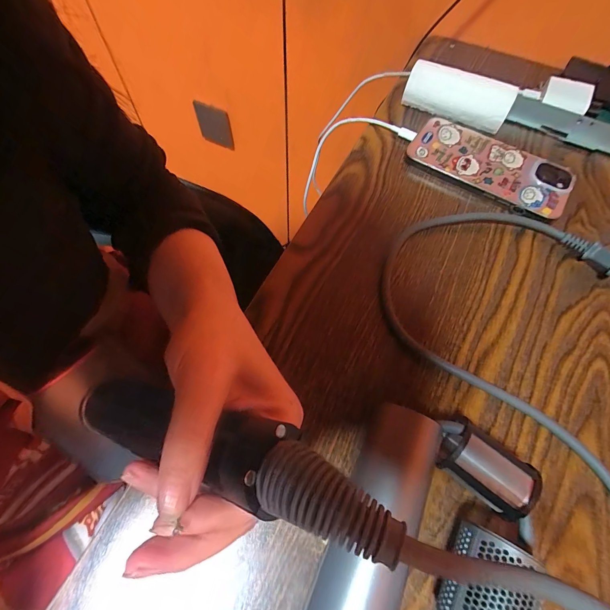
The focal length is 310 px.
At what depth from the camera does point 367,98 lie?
41.5 centimetres

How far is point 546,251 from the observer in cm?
26.1

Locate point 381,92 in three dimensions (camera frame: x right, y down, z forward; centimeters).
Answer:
(9.4, -26.3, 39.0)

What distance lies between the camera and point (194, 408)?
122mm

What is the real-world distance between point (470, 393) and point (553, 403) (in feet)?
0.183

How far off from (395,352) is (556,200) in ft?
0.658

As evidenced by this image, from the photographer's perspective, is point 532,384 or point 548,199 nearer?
point 532,384

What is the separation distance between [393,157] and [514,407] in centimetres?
23.2

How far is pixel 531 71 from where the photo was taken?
354 mm

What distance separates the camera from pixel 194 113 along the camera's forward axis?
71.6 cm

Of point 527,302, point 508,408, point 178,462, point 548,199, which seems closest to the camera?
point 178,462

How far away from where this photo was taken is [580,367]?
21.9cm

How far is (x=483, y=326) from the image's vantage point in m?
0.232

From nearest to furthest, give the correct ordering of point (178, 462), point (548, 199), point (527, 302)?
point (178, 462)
point (527, 302)
point (548, 199)

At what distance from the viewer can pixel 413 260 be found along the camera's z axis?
10.02 inches

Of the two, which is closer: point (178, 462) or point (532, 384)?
point (178, 462)

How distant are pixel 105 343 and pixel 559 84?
469mm

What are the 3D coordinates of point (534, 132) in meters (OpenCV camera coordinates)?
(0.234, -0.176, 0.320)

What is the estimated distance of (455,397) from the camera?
0.688 feet

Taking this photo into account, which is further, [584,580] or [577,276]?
[577,276]

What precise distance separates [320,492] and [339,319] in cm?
14.6

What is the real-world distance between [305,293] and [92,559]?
19.7cm

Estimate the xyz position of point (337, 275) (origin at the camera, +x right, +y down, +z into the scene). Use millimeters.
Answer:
(25, -24, 247)
